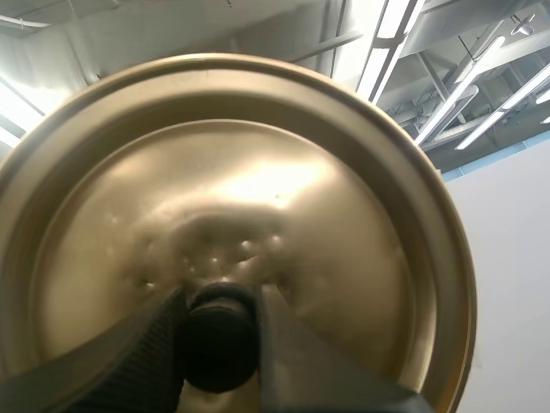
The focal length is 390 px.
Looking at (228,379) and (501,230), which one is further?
(501,230)

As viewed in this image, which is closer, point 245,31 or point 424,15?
point 245,31

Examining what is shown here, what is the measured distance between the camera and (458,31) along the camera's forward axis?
2627 mm

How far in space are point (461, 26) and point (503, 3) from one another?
0.891 feet

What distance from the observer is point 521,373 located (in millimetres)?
470

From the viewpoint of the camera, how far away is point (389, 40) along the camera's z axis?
2.17 metres

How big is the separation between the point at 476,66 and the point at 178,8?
3.01 meters

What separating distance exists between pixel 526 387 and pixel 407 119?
505.4 centimetres

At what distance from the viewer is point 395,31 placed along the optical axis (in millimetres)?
2088

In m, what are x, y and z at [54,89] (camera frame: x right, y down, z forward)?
(-1.098, -0.583, 1.908)

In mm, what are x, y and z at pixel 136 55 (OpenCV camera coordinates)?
(-682, -743, 1900)

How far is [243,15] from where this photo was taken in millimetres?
1867

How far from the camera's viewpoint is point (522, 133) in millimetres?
5354

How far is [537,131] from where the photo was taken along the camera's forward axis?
17.518 ft

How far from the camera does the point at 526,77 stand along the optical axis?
4733 mm

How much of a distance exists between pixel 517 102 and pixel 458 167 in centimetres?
107.0

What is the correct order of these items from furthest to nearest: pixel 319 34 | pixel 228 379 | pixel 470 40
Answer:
pixel 470 40, pixel 319 34, pixel 228 379
